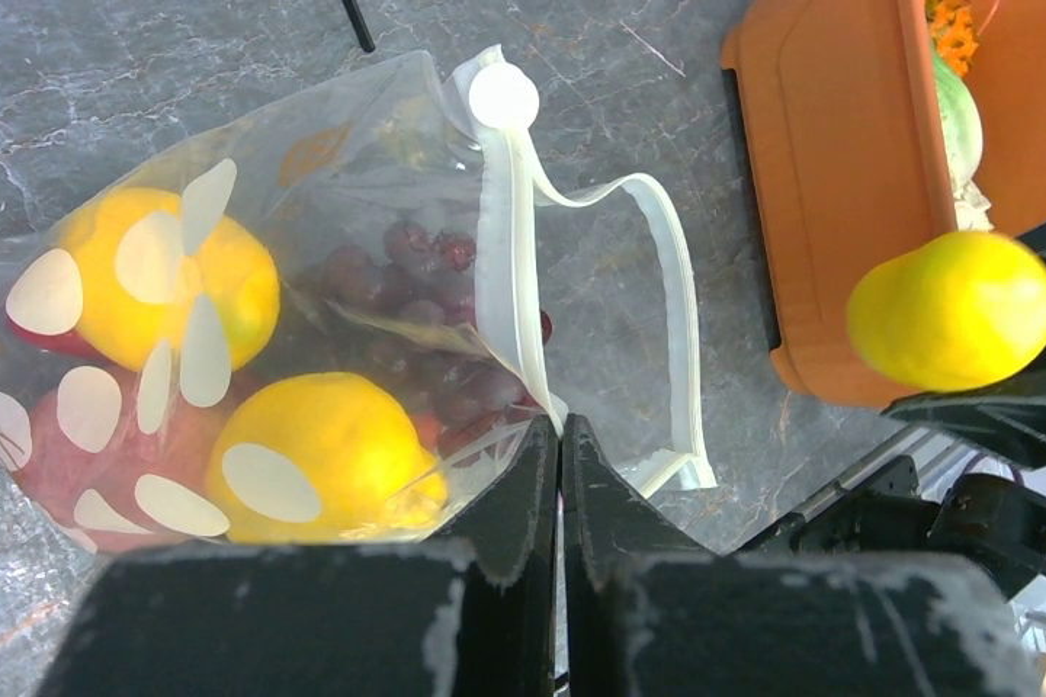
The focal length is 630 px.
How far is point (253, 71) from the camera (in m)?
0.318
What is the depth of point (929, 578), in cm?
3.2
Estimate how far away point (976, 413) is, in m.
0.275
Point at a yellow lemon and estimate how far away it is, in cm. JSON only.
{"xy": [955, 305], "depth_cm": 21.1}
